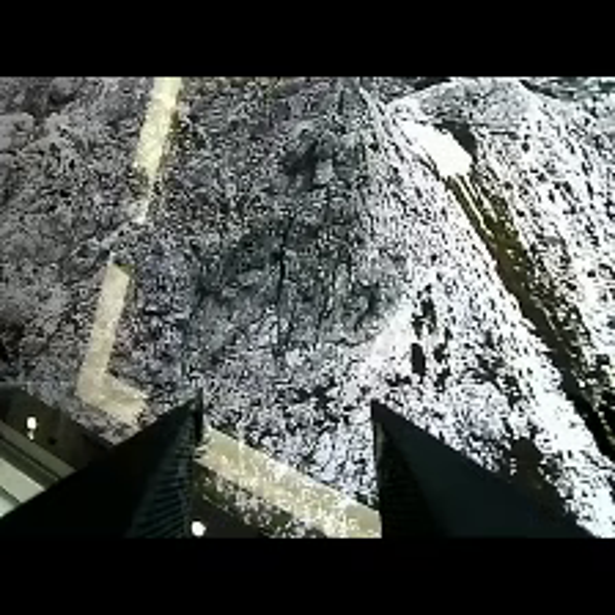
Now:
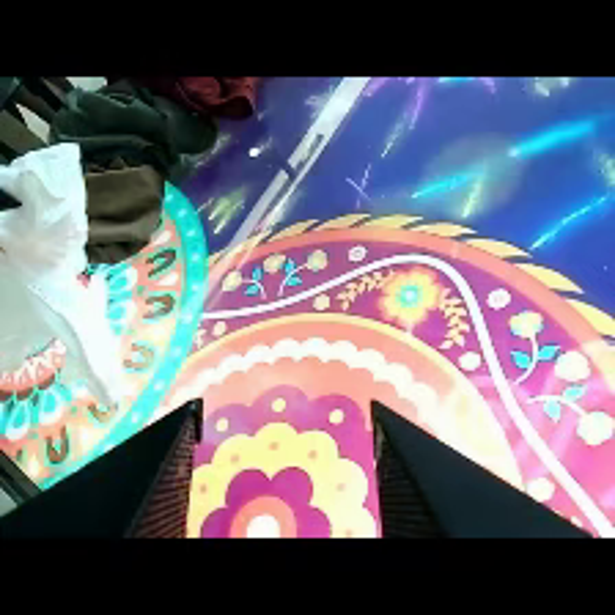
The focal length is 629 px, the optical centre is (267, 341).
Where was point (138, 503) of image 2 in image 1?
on the gripper
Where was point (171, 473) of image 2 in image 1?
on the gripper
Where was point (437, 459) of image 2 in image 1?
on the gripper
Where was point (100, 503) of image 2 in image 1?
on the gripper
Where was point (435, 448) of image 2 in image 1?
on the gripper
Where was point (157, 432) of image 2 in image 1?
on the gripper
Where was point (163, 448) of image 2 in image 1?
on the gripper
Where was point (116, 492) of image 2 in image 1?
on the gripper
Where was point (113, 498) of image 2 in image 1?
on the gripper
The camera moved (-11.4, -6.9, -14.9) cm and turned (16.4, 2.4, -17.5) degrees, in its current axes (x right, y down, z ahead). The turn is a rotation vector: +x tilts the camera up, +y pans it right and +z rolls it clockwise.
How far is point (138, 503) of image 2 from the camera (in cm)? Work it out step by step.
Match in image 1: it moves with the camera, so can't triangulate
Depth ≈ 11.5 cm
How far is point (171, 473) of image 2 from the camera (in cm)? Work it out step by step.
Match in image 1: it moves with the camera, so can't triangulate
Depth ≈ 13.6 cm
